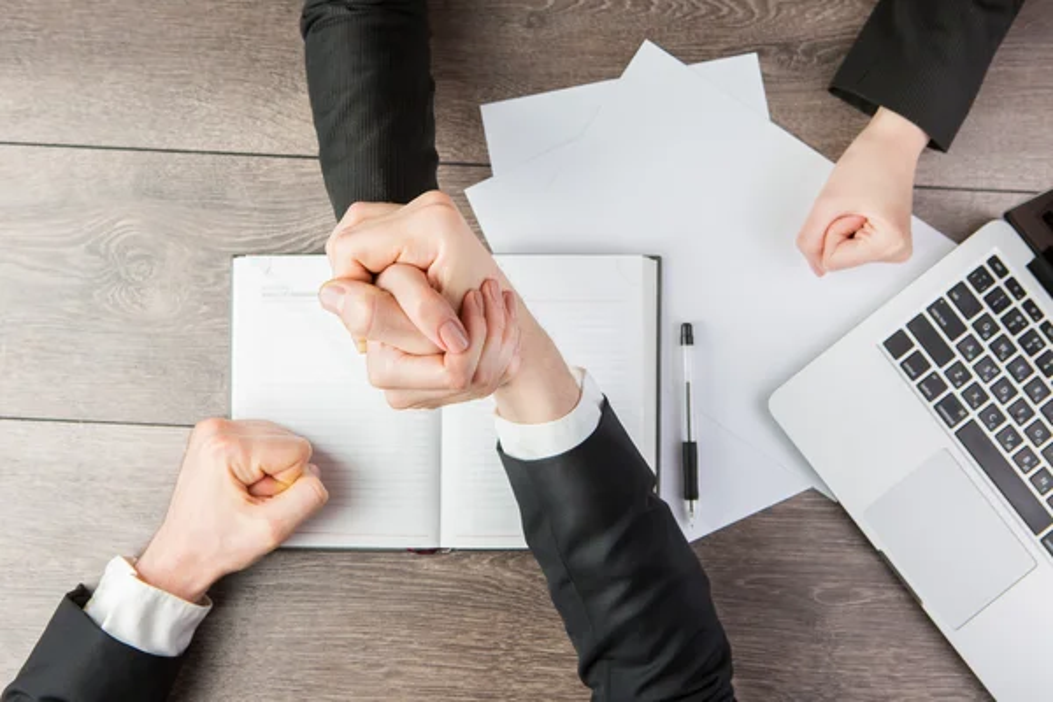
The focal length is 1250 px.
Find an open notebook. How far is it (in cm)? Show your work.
Location: (446, 443)
Opposite edges: (236, 418), (657, 358)
Span in pixels = √((657 - 236)² + (418 - 358)²) = 425 px
Real span ≈ 30.2 cm
Depth = focal length × real span / span in pixels = 1250 × 30.2 / 425 = 88.8 cm
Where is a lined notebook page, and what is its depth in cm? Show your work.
Location: (590, 341)
Opposite edges: (443, 544), (643, 257)
Span in pixels = √((643 - 443)² + (544 - 257)²) = 350 px
Real span ≈ 24.8 cm
Depth = focal length × real span / span in pixels = 1250 × 24.8 / 350 = 88.6 cm
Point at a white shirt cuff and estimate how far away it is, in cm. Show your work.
Location: (143, 613)
Opposite edges: (95, 588), (192, 636)
Span in pixels = √((192 - 95)² + (636 - 588)²) = 108 px
Real span ≈ 7.4 cm
Depth = focal length × real span / span in pixels = 1250 × 7.4 / 108 = 85.6 cm
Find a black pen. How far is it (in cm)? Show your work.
Location: (688, 425)
Opposite edges: (687, 323), (692, 523)
Span in pixels = √((692 - 687)² + (523 - 323)²) = 200 px
Real span ≈ 14.2 cm
Depth = focal length × real span / span in pixels = 1250 × 14.2 / 200 = 88.8 cm
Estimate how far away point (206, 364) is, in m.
0.91
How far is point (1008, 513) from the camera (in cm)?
84.6
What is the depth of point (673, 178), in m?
0.90
